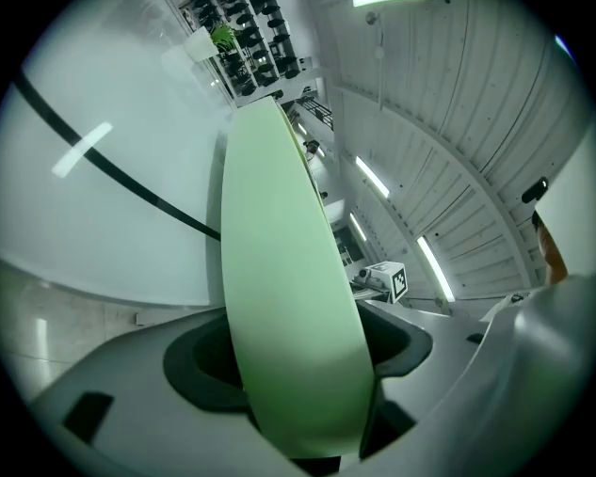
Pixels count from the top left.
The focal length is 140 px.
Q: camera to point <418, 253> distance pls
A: About 248 cm
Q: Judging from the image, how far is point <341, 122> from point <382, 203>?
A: About 251 cm
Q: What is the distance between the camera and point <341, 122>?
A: About 316 cm
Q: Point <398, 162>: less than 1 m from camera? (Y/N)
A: N
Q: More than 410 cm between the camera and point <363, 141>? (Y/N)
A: N
